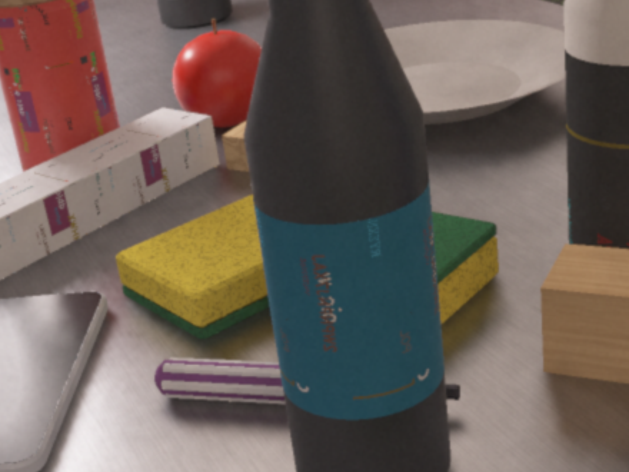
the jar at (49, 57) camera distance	0.684 m.
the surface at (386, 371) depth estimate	0.387 m.
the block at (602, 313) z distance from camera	0.455 m.
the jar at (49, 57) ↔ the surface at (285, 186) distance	0.367 m.
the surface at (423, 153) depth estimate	0.373 m.
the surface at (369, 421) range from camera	0.394 m.
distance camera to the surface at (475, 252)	0.534 m.
